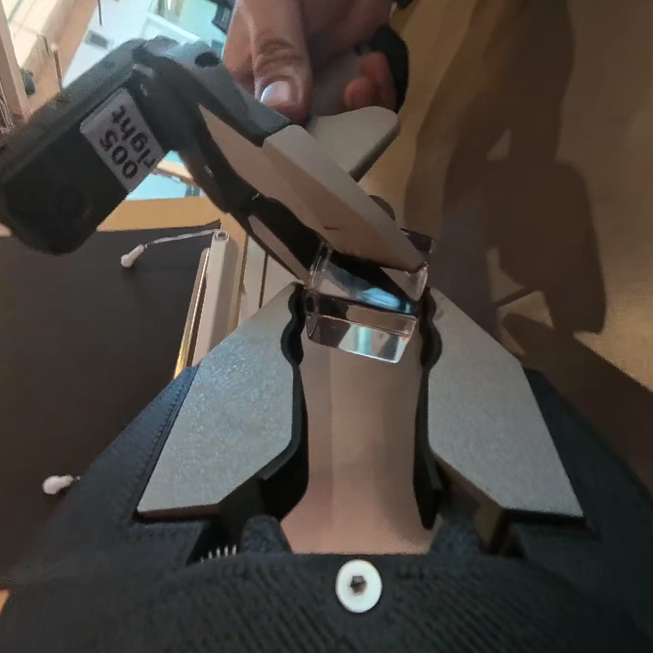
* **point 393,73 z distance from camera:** 19.2 centimetres
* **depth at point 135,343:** 31.6 centimetres
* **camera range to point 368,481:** 21.7 centimetres
